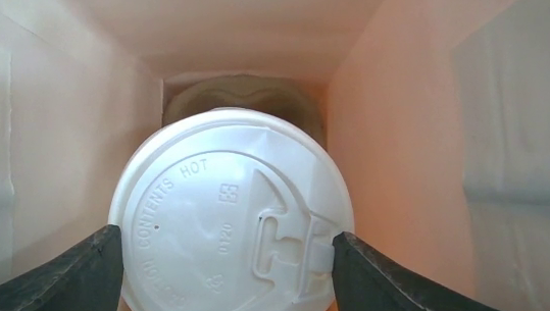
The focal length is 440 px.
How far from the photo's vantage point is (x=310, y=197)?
0.479 ft

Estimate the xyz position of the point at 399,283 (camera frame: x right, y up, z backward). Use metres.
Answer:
(0.027, -0.028, -0.096)

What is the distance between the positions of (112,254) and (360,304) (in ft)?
0.238

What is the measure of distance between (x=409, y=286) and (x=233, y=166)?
0.069 meters

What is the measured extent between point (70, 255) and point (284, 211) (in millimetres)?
67

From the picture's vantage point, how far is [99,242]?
12.1 centimetres

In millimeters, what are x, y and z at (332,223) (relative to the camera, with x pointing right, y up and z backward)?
(19, -23, -147)

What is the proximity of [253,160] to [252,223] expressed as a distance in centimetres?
2.1

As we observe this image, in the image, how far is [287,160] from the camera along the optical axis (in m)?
0.145

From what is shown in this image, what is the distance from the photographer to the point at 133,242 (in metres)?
0.138

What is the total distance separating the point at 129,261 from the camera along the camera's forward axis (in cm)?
13.8

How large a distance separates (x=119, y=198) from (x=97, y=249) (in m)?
0.026

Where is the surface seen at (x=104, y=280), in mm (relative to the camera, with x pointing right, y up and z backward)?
(-48, -35, -119)

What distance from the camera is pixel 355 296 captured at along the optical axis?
0.119 metres

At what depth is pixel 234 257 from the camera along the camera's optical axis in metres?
0.142

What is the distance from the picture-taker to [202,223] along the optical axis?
0.464 ft

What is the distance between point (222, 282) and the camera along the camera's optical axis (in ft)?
0.463
